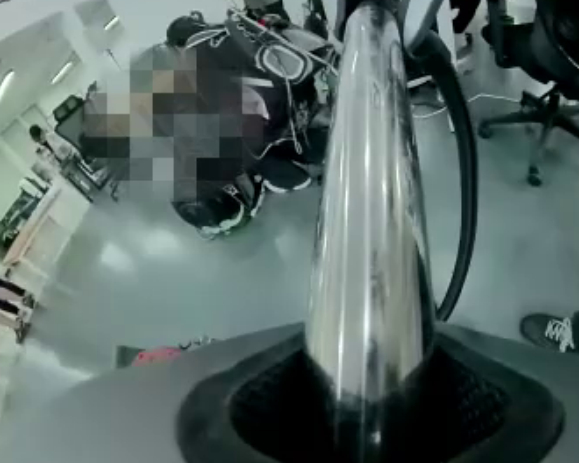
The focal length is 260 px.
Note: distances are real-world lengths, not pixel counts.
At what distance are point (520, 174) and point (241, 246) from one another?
4.576ft

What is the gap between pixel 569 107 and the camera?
2.242ft

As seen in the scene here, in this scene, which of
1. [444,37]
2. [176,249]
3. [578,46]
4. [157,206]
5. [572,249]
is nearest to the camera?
[578,46]

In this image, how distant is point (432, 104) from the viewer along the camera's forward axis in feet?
4.474

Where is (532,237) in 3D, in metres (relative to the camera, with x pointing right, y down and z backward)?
(0.848, 0.051, -0.691)

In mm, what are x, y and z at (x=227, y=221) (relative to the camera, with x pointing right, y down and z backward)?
(-320, -46, -1395)

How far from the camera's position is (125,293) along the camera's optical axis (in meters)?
1.731

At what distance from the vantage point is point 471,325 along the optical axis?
68.5cm

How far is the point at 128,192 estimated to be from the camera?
2882mm

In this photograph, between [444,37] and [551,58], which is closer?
[551,58]

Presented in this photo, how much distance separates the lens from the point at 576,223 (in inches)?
23.86

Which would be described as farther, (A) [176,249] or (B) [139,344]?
(A) [176,249]

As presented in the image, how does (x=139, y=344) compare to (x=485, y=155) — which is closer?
(x=485, y=155)

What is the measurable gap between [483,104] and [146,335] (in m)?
2.302

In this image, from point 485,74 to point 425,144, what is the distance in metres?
0.873

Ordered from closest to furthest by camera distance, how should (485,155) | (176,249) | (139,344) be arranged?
(485,155) < (139,344) < (176,249)

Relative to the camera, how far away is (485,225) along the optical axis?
2.692ft

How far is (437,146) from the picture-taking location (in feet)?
3.804

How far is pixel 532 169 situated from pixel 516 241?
331 mm

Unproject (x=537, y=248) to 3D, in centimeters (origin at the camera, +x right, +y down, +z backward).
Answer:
(84.2, 8.9, -66.4)

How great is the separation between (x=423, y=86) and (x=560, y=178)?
116.1cm

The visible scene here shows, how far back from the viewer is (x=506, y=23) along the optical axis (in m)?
0.556

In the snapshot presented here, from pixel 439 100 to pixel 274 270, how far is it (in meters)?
1.415
